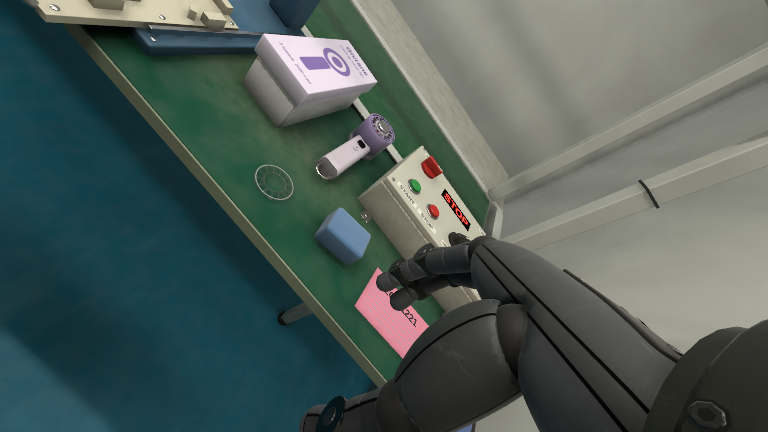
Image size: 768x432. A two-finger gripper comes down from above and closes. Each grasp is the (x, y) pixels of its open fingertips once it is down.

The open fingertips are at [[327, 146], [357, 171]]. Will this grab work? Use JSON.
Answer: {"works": true}

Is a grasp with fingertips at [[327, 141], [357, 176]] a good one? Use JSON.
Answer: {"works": true}

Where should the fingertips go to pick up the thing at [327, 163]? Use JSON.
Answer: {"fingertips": [[335, 143], [358, 168]]}

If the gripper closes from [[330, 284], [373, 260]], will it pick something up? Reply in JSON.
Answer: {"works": false, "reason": "slips"}

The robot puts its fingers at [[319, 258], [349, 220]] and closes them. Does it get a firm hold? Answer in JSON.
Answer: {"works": true}

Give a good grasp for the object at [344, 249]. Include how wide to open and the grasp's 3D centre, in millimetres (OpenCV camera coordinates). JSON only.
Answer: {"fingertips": [[329, 211], [341, 269]], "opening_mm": 81, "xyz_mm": [-64, 30, 380]}

